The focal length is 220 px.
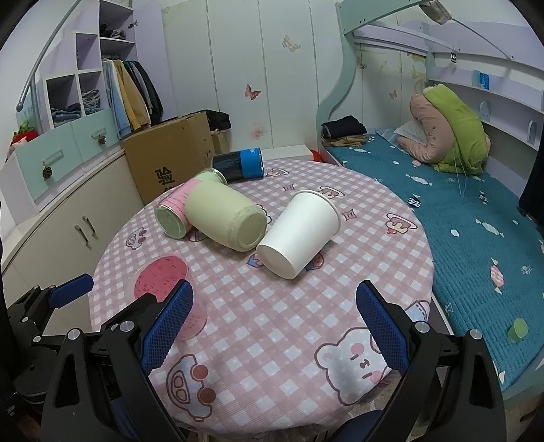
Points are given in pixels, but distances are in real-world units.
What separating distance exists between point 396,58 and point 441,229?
1.603 m

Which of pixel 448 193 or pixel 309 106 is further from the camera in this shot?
pixel 309 106

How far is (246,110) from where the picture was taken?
1.535 metres

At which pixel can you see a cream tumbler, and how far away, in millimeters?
(226,219), 251 millimeters

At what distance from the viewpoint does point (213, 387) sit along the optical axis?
0.467 feet

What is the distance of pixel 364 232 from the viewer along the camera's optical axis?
0.933 ft

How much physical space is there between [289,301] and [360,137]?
5.022 feet

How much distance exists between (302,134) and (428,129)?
0.997m

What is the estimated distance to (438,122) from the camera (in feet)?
3.121

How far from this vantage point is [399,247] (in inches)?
9.76

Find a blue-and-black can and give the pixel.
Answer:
(240, 164)

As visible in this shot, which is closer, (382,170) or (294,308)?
(294,308)

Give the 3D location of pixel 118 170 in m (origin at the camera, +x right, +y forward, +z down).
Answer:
(-0.827, 0.930, -0.272)

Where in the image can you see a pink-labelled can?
[175, 209]

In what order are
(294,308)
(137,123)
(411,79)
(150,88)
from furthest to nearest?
(411,79) → (150,88) → (137,123) → (294,308)

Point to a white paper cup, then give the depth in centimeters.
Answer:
(301, 233), 22.2 centimeters

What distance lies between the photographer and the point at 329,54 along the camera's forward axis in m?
1.272

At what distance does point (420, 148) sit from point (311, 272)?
1396 millimetres

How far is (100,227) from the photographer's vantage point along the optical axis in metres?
0.773

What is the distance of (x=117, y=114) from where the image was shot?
3.041ft

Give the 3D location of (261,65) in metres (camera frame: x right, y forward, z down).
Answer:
(-0.079, 1.332, -1.175)
